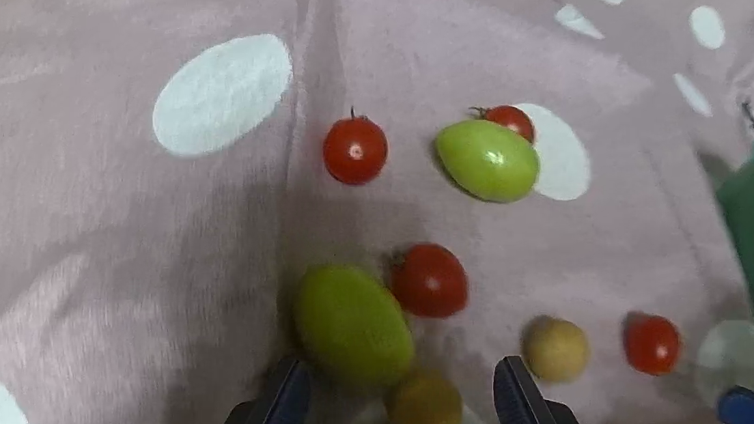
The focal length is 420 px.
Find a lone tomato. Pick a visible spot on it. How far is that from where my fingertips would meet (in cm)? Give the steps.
Where the fingertips would meet: at (404, 365), depth ≈ 13.1 cm
Lone tomato: at (354, 151), depth ≈ 16.7 cm
Forward = object depth - fingertip depth = 16.7 - 13.1 = 3.6 cm
Right of the fingertips ≈ -2.0 cm
Down from the fingertips ≈ -7.8 cm
Distance = sqrt(forward^2 + right^2 + down^2) = sqrt(3.6^2 + (-2.0)^2 + (-7.8)^2) = 8.8 cm
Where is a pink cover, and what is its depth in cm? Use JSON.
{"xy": [67, 233], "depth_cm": 12.2}
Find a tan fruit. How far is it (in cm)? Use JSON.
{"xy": [424, 407], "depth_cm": 13.1}
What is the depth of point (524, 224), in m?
0.21
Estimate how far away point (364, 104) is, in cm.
20.1
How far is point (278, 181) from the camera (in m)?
0.14
